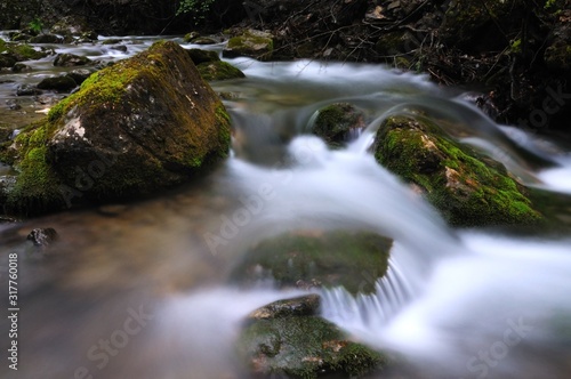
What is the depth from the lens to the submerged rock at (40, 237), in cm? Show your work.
Edges: (26, 238), (58, 235)
Real size parallel to the image plane ≈ 25.9 cm
Size in the image = √((58 - 26)² + (238 - 235)²) = 32 px
Focal length ≈ 390 px
Depth = focal length · real size / size in the image = 390 · 25.9 / 32 = 315.7 cm
